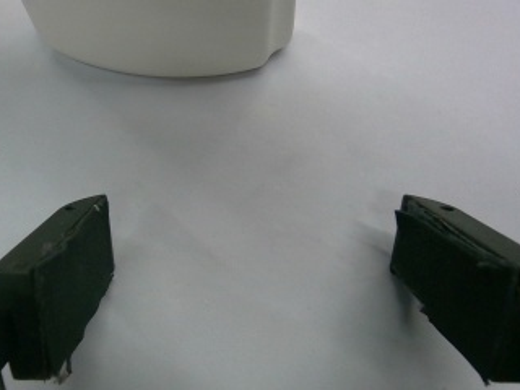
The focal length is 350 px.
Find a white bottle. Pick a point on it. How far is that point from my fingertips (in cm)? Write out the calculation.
Where the fingertips would meet: at (249, 215), depth ≈ 11.2 cm
White bottle: at (168, 38), depth ≈ 11.7 cm
Forward = object depth - fingertip depth = 11.7 - 11.2 = 0.5 cm
Right of the fingertips ≈ -2.7 cm
Down from the fingertips ≈ -5.9 cm
Distance = √(forward² + right² + down²) = √(0.5² + (-2.7)² + (-5.9)²) = 6.5 cm
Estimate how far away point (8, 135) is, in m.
0.12
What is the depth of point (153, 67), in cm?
12.8
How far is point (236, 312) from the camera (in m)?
0.10
